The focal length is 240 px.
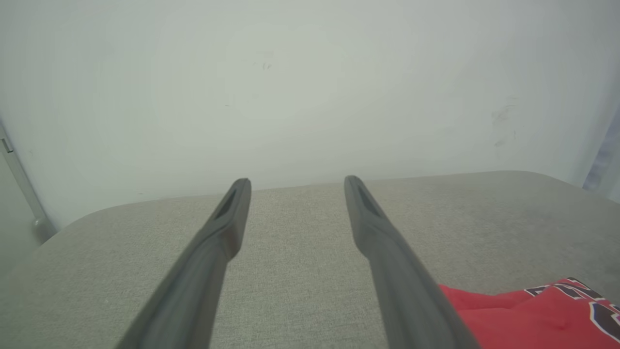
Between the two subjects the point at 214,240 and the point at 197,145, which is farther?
the point at 197,145

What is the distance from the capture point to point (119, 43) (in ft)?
1.72

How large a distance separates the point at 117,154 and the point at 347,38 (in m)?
0.67

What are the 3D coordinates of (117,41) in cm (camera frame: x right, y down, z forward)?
(-43.4, -28.2, 52.1)

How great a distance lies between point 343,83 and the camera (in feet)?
2.07

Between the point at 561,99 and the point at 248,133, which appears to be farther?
the point at 561,99

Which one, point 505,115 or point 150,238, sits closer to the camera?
point 150,238

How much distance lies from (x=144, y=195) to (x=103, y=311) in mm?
495

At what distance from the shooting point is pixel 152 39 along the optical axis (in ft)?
1.74

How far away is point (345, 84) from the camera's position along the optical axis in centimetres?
63.4

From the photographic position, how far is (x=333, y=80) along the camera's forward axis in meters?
0.62

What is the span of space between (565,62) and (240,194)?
1.10 m

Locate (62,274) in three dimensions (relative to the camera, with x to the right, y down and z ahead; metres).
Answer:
(-0.328, 0.145, 0.296)

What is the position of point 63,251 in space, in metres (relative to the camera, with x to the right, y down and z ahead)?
(-0.375, 0.131, 0.343)

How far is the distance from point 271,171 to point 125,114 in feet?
1.30

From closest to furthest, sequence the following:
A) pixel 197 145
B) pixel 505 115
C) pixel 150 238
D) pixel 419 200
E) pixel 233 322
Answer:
pixel 233 322 → pixel 150 238 → pixel 419 200 → pixel 197 145 → pixel 505 115

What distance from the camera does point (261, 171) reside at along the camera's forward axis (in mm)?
689

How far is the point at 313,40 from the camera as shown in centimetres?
58.5

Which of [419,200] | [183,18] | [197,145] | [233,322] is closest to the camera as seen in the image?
[233,322]

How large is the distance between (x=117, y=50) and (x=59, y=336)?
56.7cm

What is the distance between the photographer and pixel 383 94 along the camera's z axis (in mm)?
660

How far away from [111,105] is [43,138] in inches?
8.24

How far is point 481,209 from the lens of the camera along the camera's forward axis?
1.342 ft
